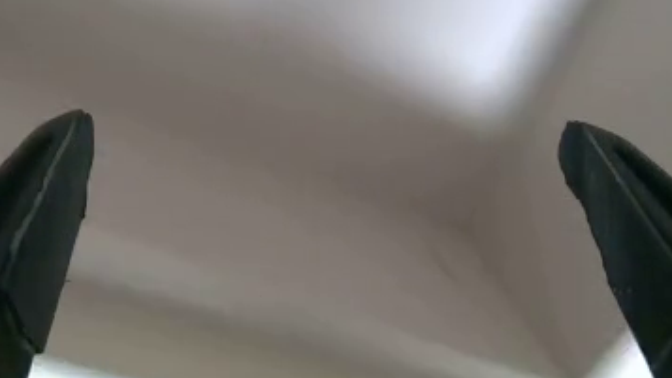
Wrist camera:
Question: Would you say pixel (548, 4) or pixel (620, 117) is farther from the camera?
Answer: pixel (548, 4)

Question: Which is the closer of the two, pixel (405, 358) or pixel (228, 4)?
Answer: pixel (405, 358)

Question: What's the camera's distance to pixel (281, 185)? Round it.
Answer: 32 centimetres

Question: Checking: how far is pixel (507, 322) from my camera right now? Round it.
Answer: 28 centimetres

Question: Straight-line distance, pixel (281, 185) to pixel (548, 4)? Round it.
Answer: 17 centimetres

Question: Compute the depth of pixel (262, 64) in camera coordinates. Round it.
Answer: 31 centimetres

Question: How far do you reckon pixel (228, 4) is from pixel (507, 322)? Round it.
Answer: 20 centimetres

